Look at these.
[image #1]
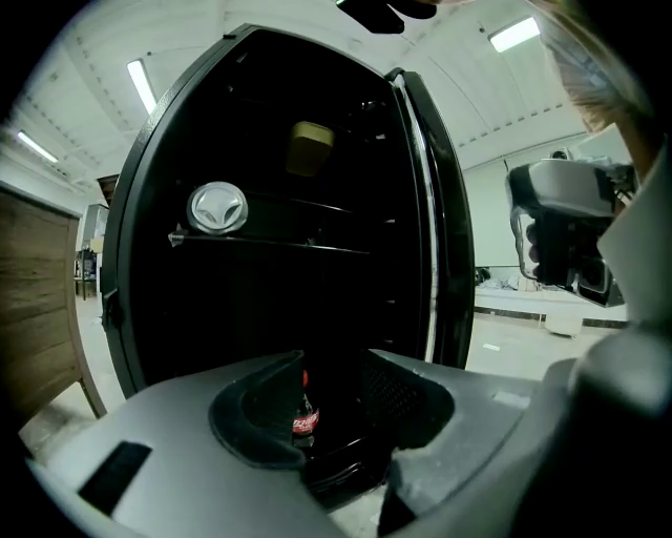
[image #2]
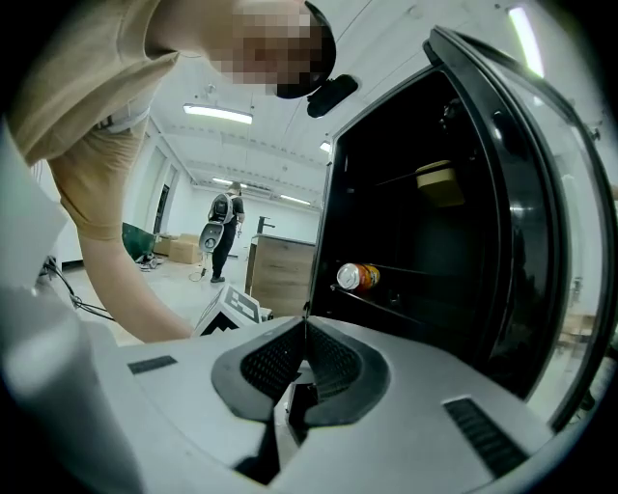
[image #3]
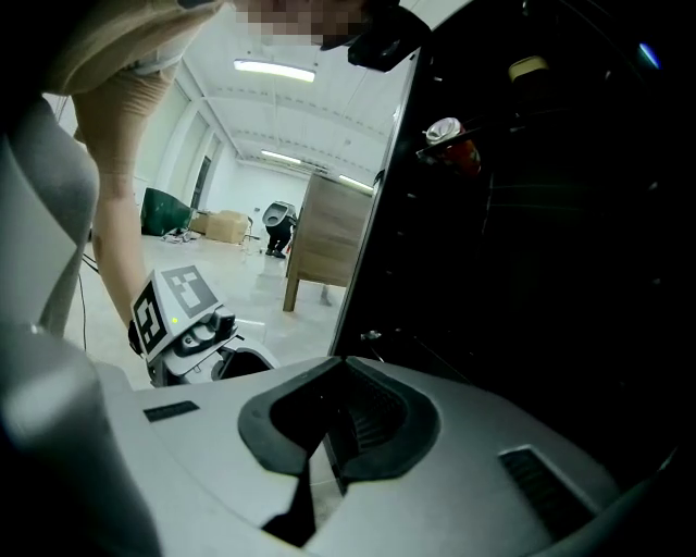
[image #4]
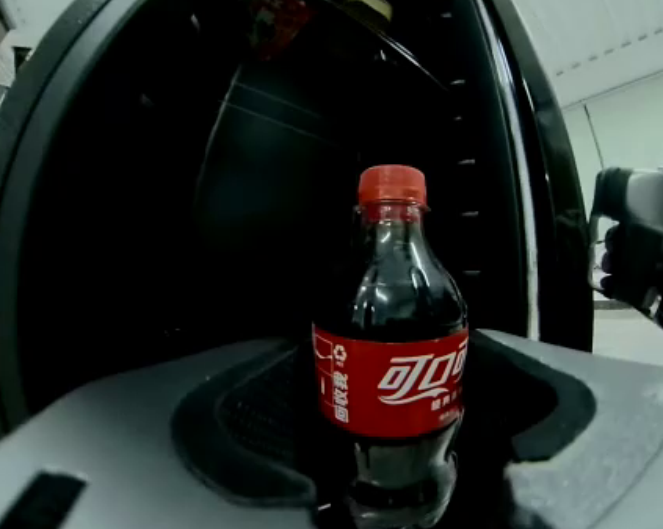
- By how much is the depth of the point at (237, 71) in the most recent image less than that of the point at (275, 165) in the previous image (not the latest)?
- 444.7 cm
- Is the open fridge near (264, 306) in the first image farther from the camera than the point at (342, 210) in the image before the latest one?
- no
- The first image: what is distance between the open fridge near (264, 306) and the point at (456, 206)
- 46.1 cm
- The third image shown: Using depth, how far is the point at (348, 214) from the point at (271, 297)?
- 80.8 cm
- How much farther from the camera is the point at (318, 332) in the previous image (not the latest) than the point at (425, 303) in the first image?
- 64.9 cm
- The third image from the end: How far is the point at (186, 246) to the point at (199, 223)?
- 279.8 cm
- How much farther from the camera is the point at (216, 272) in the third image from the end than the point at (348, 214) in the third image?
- 134.3 cm
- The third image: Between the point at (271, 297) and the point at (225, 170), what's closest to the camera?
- the point at (271, 297)
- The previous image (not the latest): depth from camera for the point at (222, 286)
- 105.8 cm
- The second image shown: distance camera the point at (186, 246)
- 311.6 cm
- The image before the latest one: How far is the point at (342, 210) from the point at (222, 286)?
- 102.7 cm
